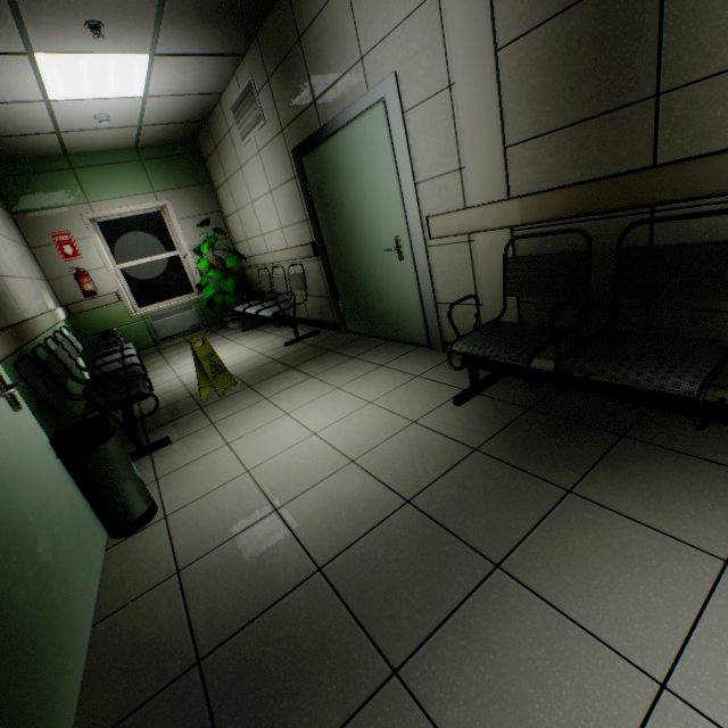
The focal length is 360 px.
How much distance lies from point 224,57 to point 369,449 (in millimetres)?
4619

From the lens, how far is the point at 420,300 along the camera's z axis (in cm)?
336

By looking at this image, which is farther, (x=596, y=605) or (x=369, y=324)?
(x=369, y=324)

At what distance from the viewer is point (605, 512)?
1.44m

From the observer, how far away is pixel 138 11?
119 inches

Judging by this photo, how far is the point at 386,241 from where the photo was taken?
11.2 ft

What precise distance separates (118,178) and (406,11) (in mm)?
5722

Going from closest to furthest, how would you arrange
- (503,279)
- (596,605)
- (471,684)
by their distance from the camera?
(471,684) < (596,605) < (503,279)

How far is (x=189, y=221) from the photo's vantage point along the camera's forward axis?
6.71m

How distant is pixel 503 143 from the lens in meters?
2.20

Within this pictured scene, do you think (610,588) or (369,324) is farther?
(369,324)

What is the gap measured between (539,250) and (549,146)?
572 millimetres

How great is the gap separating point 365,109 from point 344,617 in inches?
135

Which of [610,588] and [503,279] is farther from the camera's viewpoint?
[503,279]

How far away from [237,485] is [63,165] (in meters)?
6.42

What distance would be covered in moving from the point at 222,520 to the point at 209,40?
4517 mm

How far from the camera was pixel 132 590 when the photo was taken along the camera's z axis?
5.42ft

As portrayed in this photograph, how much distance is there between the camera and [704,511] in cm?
135

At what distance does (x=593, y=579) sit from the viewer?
1.22 meters

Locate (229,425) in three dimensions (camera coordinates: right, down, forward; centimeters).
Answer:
(-112, 51, 302)

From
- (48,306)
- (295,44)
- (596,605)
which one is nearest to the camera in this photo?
(596,605)

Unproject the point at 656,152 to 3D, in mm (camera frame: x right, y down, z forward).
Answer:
(1348, -971, 1676)

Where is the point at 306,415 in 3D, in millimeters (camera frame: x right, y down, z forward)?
(-450, 405, 2850)
